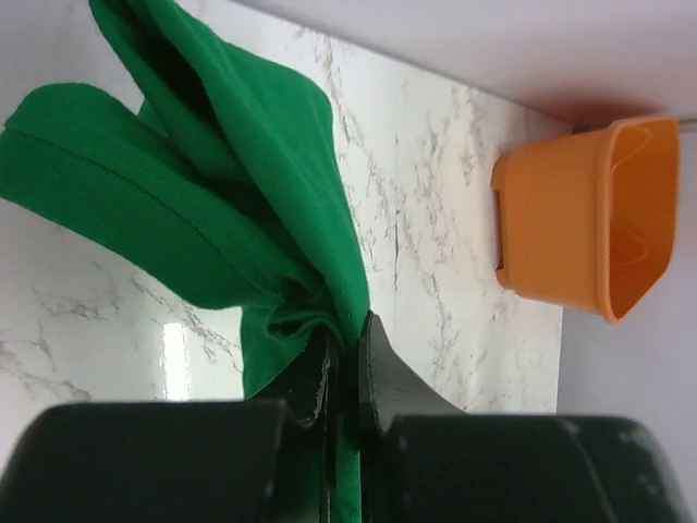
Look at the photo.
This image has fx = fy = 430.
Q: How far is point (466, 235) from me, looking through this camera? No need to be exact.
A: about 62 cm
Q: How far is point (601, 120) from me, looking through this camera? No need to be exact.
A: about 79 cm
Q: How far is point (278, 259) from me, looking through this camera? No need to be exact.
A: about 13 cm
